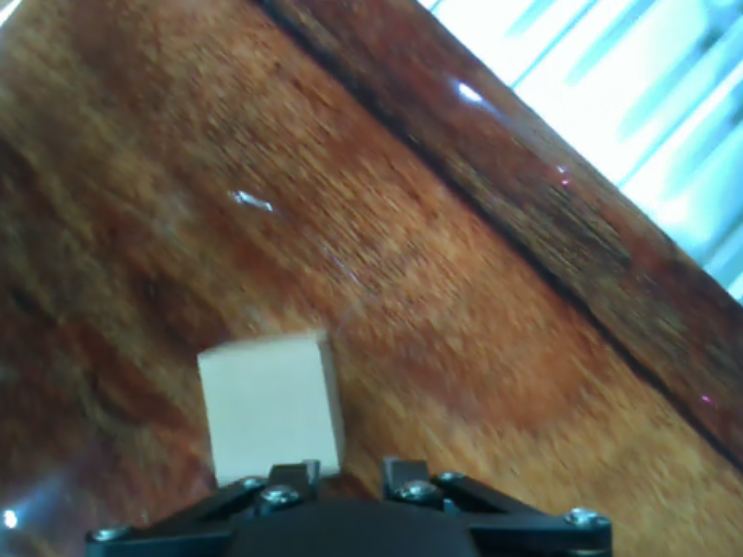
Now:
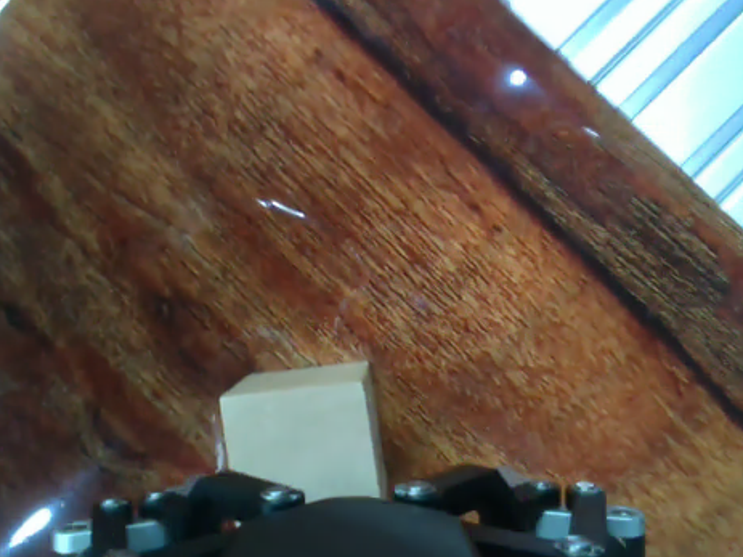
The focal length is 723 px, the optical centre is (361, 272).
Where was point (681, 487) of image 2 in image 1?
[593, 431]
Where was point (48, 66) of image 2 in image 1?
[46, 82]
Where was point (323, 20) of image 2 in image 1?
[282, 38]
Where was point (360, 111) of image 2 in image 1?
[315, 115]
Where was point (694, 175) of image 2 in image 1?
[598, 166]
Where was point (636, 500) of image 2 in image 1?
[556, 443]
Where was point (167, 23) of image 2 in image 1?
[148, 42]
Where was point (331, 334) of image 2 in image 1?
[294, 308]
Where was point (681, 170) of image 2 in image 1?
[587, 162]
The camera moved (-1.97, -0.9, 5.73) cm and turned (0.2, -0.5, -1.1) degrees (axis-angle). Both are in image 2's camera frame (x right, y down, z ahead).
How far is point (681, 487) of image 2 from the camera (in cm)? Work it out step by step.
Match in image 1: (593, 431)
Lens distortion: small
Without the rotation = (593, 431) rotated by (-0.2, 0.5, 1.1) degrees = (597, 439)
Shift in x = 597 - 681 = -84 px
Pixels from centre = 597 - 361 = 236 px
Depth = (focal length * move right - pixels from centre * move ahead) / shift = (723 * (-1.97) - 236 * 5.73) / (-84) = (-1424.31 - 1352.28) / (-84) = -2776.59 / (-84) = 33.1 cm
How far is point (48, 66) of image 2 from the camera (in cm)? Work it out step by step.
Match in image 1: (46, 82)
Lens distortion: small
Without the rotation = (46, 82) rotated by (-0.2, 0.5, 1.1) degrees = (57, 79)
Shift in y = 79 - 66 = 13 px
Pixels from centre = 79 - 272 = -193 px
Depth = (focal length * move down - pixels from centre * move ahead) / shift = (723 * (-0.9) - (-193) * 5.73) / 13 = (-650.7 - (-1105.89)) / 13 = 455.19 / 13 = 35.0 cm
